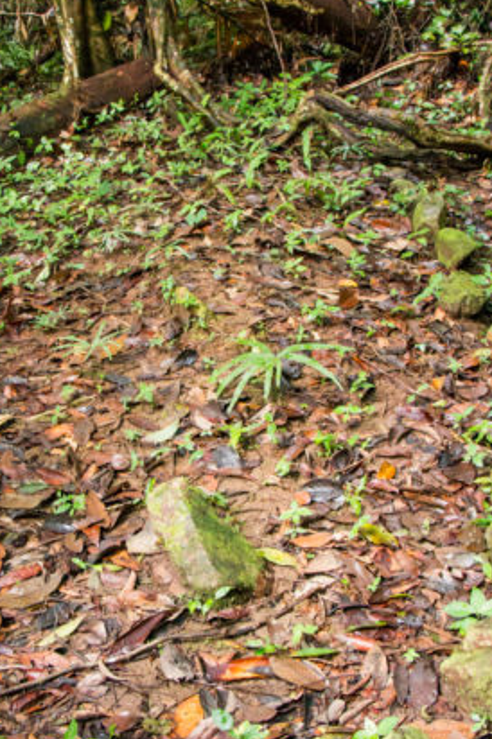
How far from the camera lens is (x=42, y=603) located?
2.37m

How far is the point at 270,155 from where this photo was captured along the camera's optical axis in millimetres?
5154

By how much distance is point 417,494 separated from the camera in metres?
2.78

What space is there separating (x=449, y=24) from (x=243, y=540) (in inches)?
247

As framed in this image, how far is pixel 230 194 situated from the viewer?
185 inches

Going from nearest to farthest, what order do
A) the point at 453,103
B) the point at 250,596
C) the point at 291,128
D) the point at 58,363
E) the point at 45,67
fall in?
1. the point at 250,596
2. the point at 58,363
3. the point at 291,128
4. the point at 453,103
5. the point at 45,67

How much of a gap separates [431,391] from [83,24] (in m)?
4.81

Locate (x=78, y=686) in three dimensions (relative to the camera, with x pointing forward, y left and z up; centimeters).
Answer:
(208, 50, -95)

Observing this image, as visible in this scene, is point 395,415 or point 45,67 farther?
point 45,67

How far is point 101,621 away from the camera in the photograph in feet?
7.53

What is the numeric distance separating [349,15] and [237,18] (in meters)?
1.03

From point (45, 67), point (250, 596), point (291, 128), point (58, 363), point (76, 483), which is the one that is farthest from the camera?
point (45, 67)

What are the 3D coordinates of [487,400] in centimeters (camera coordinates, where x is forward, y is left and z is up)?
(328, -109, -14)

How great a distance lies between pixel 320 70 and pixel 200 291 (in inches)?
145

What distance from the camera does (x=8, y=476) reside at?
9.64 feet

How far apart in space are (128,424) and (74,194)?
252 cm

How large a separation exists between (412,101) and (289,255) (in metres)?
3.20

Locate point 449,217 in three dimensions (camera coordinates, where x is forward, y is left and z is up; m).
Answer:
(4.73, -1.32, 0.98)

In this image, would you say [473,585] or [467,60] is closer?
[473,585]

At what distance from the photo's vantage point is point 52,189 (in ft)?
16.9

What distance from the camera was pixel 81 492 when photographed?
2828mm

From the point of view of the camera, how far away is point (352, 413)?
10.3 feet

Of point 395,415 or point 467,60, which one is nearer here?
point 395,415
